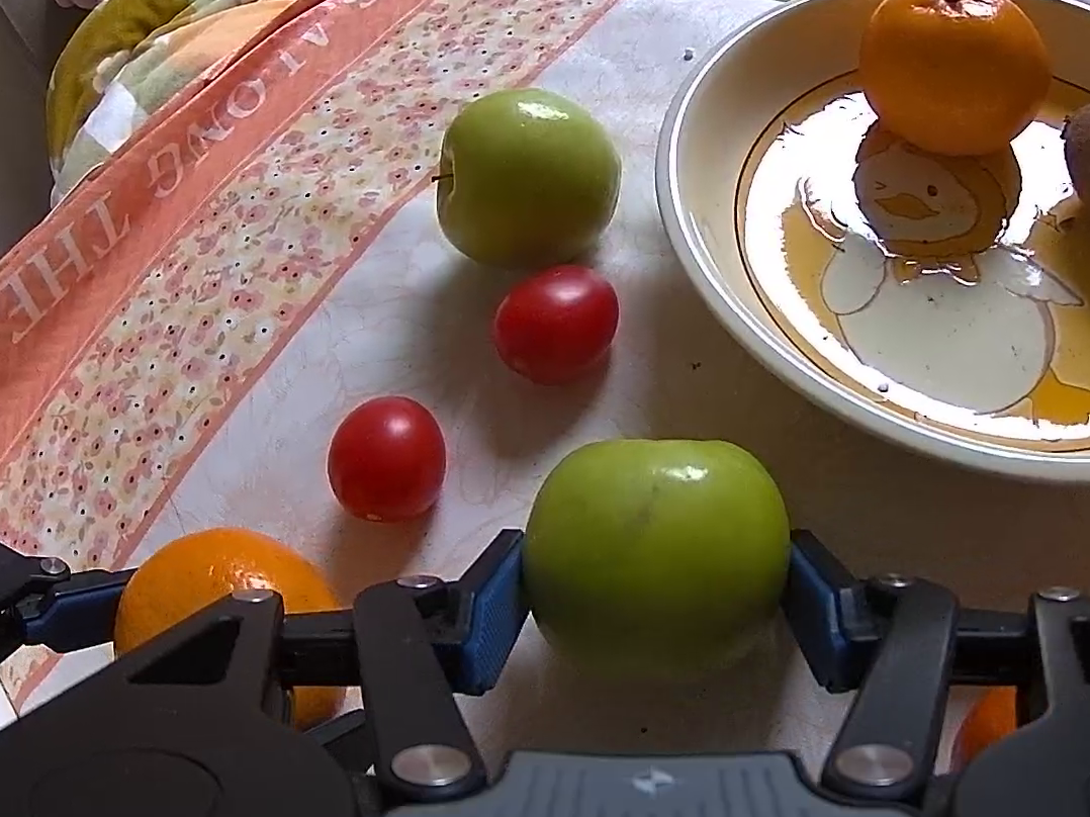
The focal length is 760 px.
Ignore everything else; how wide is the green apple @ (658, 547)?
0.044 m
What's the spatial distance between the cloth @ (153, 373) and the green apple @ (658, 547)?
0.230 m
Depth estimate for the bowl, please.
0.179 m
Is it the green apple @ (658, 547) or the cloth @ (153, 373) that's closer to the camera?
the green apple
